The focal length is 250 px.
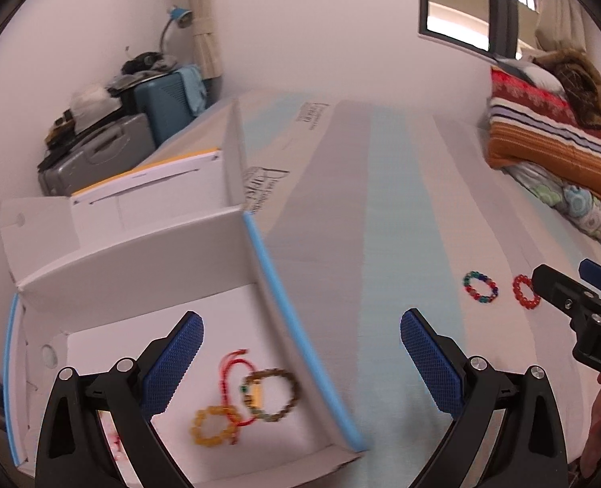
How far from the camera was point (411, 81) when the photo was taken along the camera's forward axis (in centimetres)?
86.9

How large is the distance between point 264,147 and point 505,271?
2.172ft

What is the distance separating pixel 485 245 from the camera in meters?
0.38

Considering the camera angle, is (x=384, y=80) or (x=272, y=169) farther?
(x=384, y=80)

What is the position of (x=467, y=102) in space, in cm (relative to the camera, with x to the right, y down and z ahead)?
(80.9, -69.1, 83.7)

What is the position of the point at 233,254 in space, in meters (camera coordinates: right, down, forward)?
(-0.075, 0.011, 0.270)

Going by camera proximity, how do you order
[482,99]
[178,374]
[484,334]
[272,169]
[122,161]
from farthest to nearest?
[482,99], [122,161], [272,169], [484,334], [178,374]

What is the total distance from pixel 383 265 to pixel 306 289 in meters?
0.12

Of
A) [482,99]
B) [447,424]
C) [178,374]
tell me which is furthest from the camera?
[482,99]

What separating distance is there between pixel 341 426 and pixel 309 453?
0.12m

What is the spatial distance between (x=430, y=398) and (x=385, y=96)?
1171 millimetres

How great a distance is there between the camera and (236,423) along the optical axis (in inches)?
7.51

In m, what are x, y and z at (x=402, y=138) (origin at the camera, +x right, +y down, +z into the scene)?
(0.353, -0.367, 0.744)

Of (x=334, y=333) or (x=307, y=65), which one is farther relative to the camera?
(x=307, y=65)

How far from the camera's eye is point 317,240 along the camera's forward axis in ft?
1.25

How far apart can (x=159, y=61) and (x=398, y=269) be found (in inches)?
46.00

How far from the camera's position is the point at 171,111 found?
807 millimetres

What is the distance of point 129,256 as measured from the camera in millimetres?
212

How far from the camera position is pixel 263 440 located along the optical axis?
7.10 inches

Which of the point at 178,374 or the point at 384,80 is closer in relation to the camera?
the point at 178,374

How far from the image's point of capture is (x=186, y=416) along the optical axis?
190 millimetres

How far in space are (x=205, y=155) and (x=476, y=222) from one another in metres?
0.57

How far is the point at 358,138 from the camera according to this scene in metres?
0.72
